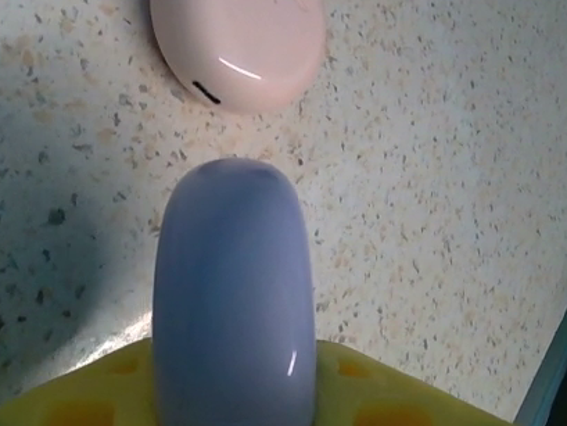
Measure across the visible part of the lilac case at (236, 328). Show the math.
Actual span ≈ 1.9 cm
Endpoints: (151, 328), (313, 328)
Span in pixels = 313 - 151 = 162 px
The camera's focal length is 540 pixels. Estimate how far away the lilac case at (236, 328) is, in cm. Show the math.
Distance from the camera = focal length × actual span / span in pixels = 540 × 1.9 / 162 = 6.3 cm
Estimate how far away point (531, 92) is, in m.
0.294
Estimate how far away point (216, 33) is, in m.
0.117
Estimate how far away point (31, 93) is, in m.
0.107
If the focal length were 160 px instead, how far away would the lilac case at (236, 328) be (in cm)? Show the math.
Distance from the camera = focal length × actual span / span in pixels = 160 × 1.9 / 162 = 1.9 cm
